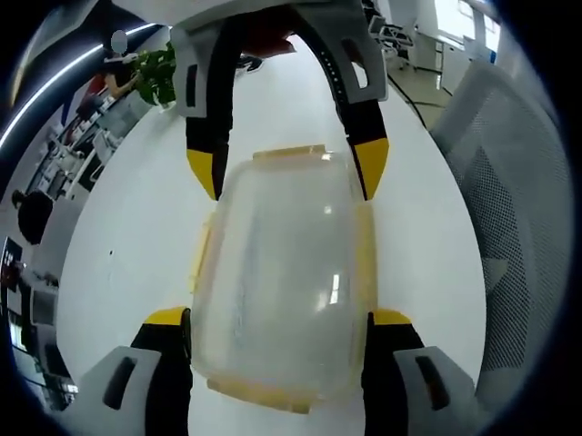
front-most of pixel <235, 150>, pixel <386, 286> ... Pixel <386, 286>.
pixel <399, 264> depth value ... 155 millimetres.
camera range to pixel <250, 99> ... 405 millimetres.
